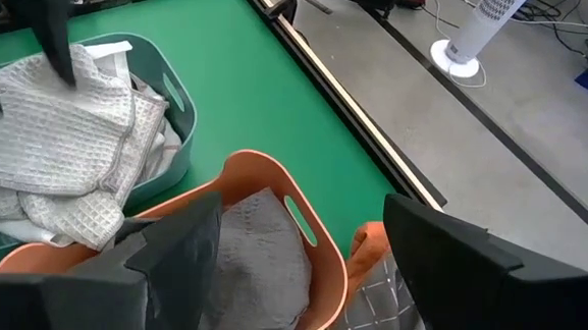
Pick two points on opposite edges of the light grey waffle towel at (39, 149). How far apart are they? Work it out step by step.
True span ~ 20.4 cm
Opposite edges: (9, 234), (77, 45)
Apparent span = sqrt((77 - 9)**2 + (234 - 45)**2) = 201 px
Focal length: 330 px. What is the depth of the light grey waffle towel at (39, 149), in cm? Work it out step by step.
Depth = focal length * true span / apparent span = 330 * 20.4 / 201 = 33.5 cm
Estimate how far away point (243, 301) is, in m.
0.283
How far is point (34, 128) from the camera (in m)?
0.329
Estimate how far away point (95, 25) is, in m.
0.570
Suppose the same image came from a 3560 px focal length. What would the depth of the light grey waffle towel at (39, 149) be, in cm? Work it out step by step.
Depth = focal length * true span / apparent span = 3560 * 20.4 / 201 = 361.3 cm
